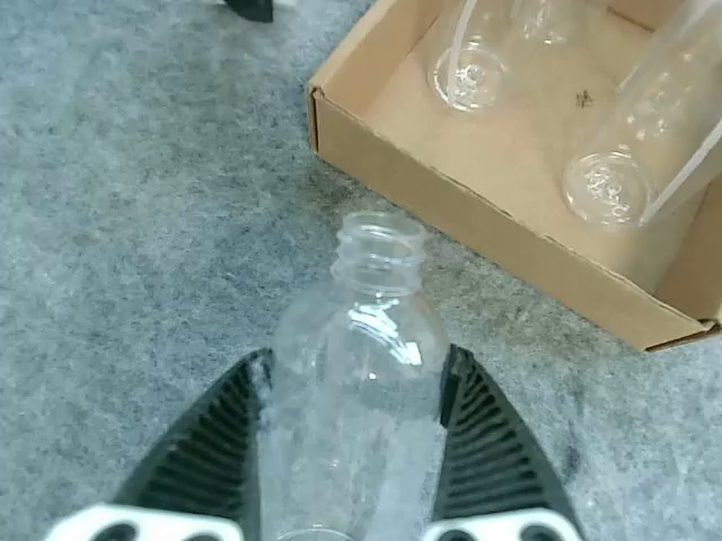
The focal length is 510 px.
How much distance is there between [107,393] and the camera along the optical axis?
0.563 ft

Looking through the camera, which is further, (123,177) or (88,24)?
(88,24)

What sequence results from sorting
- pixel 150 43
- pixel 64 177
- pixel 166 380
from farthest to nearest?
pixel 150 43
pixel 64 177
pixel 166 380

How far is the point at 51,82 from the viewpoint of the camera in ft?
0.691

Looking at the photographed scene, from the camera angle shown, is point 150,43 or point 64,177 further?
point 150,43

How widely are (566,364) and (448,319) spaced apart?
0.150ft

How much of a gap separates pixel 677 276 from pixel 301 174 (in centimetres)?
14.8

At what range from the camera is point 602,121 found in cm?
22.2

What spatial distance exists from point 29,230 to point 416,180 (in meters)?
0.144

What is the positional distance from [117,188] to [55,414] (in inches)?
3.32

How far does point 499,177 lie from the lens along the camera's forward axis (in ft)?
0.686

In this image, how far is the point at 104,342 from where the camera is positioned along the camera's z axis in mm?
177

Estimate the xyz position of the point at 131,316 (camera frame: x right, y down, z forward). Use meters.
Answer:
(-0.086, 0.016, 0.181)

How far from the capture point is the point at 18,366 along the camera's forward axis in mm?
173

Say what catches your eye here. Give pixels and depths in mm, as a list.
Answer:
- grey tabletop (137, 169): 200 mm
- boxed bottles (604, 185): 211 mm
- cardboard box (451, 196): 172 mm

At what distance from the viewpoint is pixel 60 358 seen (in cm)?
17.5

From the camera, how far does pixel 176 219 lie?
0.194 metres

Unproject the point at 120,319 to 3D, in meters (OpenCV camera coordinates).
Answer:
(-0.090, 0.017, 0.180)
